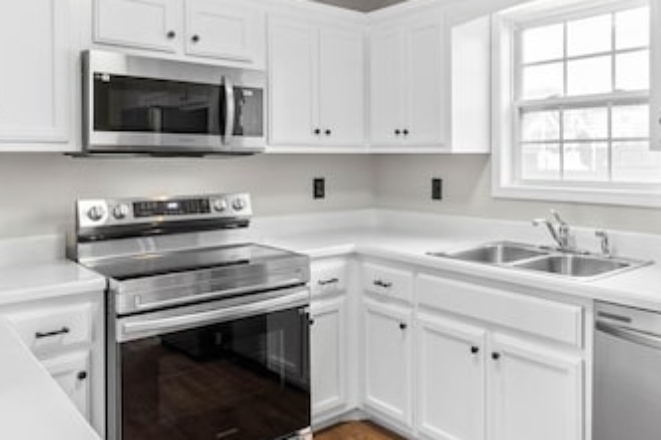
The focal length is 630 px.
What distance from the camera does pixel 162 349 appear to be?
252cm

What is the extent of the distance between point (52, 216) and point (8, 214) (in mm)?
160

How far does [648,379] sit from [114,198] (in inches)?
92.2

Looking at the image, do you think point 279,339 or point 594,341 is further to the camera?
point 279,339

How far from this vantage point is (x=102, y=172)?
3.14 meters

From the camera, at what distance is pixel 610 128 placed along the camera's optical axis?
271 cm

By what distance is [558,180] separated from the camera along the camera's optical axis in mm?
2948

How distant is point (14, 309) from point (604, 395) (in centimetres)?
197

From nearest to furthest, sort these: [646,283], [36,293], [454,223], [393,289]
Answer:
[646,283], [36,293], [393,289], [454,223]

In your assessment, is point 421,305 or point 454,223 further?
point 454,223

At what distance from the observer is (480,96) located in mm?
3147

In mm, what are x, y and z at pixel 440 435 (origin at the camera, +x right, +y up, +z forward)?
(479, -896, 2721)

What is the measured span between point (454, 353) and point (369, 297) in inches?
23.6

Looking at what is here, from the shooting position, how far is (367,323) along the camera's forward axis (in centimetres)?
311

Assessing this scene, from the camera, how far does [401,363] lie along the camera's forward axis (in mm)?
2908

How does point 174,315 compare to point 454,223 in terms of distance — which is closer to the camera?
point 174,315

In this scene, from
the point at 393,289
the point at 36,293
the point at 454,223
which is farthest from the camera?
the point at 454,223

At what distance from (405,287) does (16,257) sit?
5.33ft

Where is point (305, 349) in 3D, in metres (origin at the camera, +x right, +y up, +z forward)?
(-0.09, -0.55, 2.88)

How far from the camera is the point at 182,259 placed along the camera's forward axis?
2.85 meters

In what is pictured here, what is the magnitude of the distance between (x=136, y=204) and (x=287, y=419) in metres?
1.14

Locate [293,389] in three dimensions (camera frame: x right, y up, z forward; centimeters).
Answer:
(-13, -70, 284)

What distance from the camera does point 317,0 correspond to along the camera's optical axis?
12.4ft
